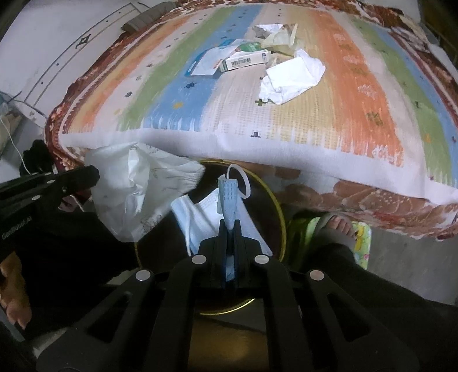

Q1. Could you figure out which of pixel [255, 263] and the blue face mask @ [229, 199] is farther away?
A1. In terms of distance to the camera, between pixel [255, 263] and the blue face mask @ [229, 199] the larger belongs to the blue face mask @ [229, 199].

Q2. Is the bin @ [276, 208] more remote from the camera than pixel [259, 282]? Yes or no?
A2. yes

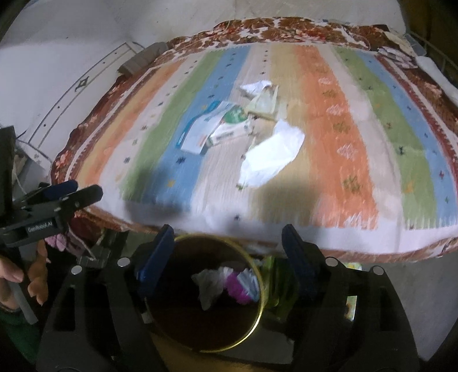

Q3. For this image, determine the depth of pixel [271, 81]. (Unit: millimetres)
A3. Pixel [271, 81] appears at a camera distance of 443 millimeters.

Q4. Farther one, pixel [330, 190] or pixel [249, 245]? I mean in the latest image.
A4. Of pixel [330, 190] and pixel [249, 245], the one farther from the camera is pixel [249, 245].

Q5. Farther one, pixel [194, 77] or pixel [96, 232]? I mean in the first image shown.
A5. Between pixel [194, 77] and pixel [96, 232], the one lying at greater depth is pixel [194, 77].

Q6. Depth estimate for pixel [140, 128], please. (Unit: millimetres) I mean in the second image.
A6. From the lens, pixel [140, 128] is about 495 millimeters away.

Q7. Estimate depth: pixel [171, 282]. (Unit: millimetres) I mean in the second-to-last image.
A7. Looking through the camera, pixel [171, 282] is about 64 millimeters away.

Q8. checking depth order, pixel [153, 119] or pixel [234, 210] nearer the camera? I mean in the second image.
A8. Of pixel [153, 119] and pixel [234, 210], the lower depth value goes to pixel [234, 210].

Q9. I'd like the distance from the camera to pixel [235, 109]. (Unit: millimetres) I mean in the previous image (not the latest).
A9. Looking through the camera, pixel [235, 109] is about 246 millimeters away.

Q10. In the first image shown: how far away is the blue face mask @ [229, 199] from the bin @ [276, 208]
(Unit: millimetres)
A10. A straight line from the bin @ [276, 208] to the blue face mask @ [229, 199] would be 134 millimeters long.

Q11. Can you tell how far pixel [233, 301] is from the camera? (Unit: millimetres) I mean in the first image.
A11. Relative to the camera, pixel [233, 301] sits at a depth of 218 millimeters.

